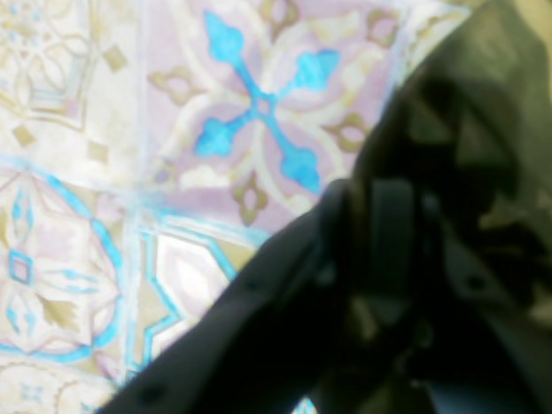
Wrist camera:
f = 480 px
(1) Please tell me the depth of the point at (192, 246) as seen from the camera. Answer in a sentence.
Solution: The estimated depth of the point at (192, 246) from the camera is 18.9 cm.
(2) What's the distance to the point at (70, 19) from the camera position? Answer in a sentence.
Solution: The photo places the point at (70, 19) at a depth of 18.2 cm.
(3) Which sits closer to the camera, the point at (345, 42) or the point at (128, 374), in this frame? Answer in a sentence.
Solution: Comparing the point at (345, 42) with the point at (128, 374), the nearer to the camera is the point at (345, 42).
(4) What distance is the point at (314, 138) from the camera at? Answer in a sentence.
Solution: The distance from the camera to the point at (314, 138) is 16.1 cm.
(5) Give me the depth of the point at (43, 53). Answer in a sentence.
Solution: From the lens, the point at (43, 53) is about 18.9 cm away.
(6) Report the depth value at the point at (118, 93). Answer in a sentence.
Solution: The point at (118, 93) is at a depth of 18.2 cm.
